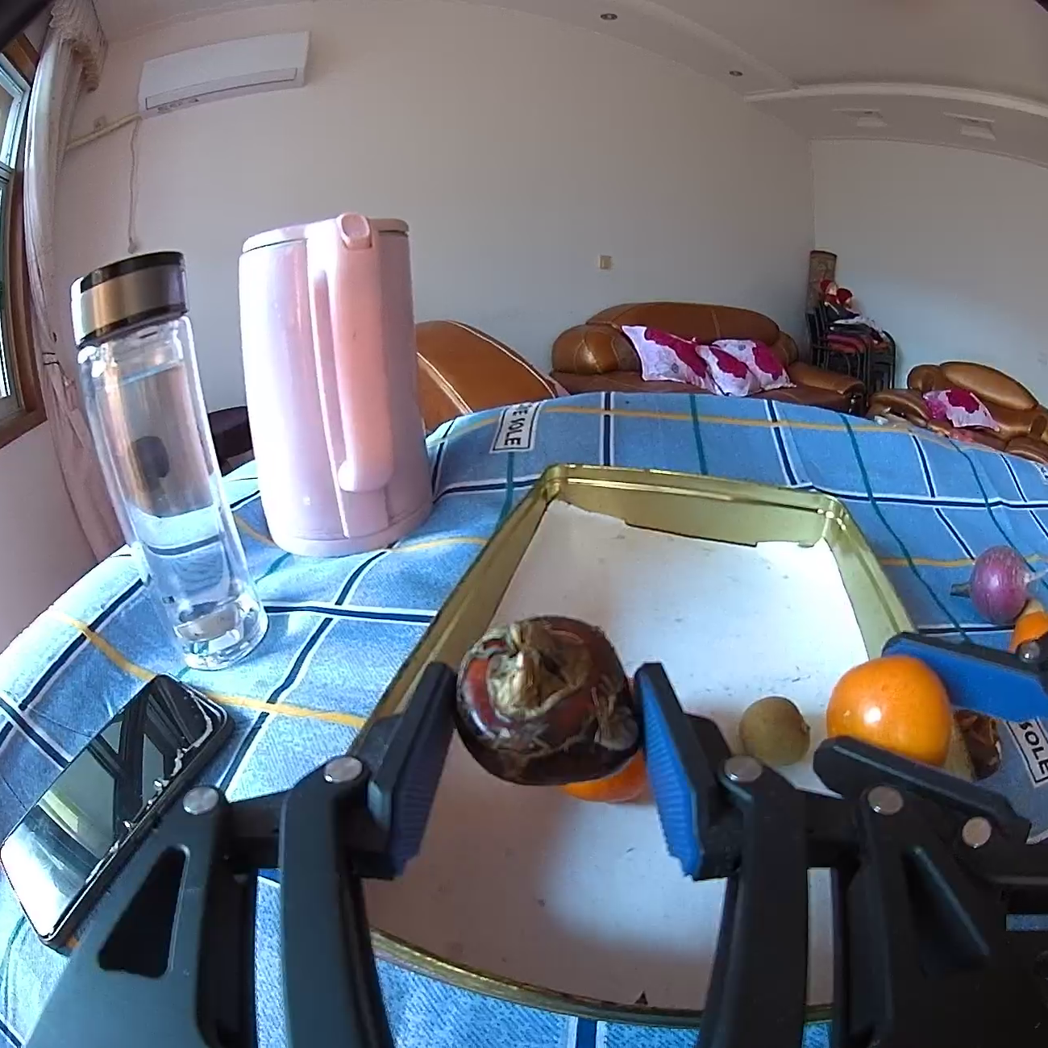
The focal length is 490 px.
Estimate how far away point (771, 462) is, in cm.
37.7
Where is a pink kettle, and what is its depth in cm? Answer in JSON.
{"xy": [329, 388], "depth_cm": 25.1}
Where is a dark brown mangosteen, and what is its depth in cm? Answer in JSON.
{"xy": [546, 698], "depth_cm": 10.0}
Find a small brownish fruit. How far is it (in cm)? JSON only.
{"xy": [776, 730], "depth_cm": 15.7}
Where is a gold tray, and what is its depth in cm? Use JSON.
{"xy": [688, 488], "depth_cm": 30.5}
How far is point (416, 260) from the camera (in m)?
2.026
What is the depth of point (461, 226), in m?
2.052
